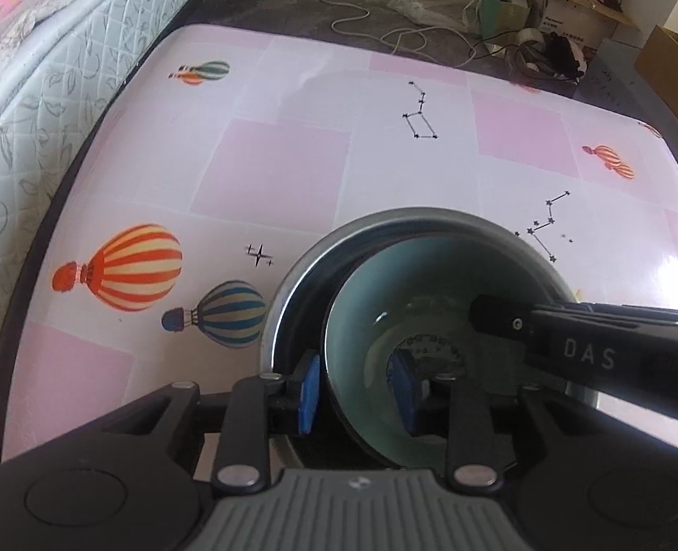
**Question:** Say which is more distant from the camera: the pink table at (301, 157) or pixel (602, 5). Answer in a sentence.
**Answer:** Comparing how far the pink table at (301, 157) and pixel (602, 5) are from the camera, the farther is pixel (602, 5).

**Question:** Need depth of the steel bowl at (301, 286) from the camera. Answer in a sentence.
**Answer:** Measured from the camera, the steel bowl at (301, 286) is 182 mm away.

**Question:** How long would a straight line from the steel bowl at (301, 286) to the pink table at (301, 157) be? Answer in a sentence.
**Answer:** The actual distance between the steel bowl at (301, 286) and the pink table at (301, 157) is close to 140 mm.

**Question:** Pixel (140, 238) from pixel (404, 257), distance? Tell me briefly.
**Answer:** Straight-line distance, pixel (140, 238) to pixel (404, 257): 177 mm.

**Question:** Tell me the distance between pixel (508, 321) and pixel (500, 380). Tell me briefly.
**Answer:** The straight-line distance between pixel (508, 321) and pixel (500, 380) is 33 mm.

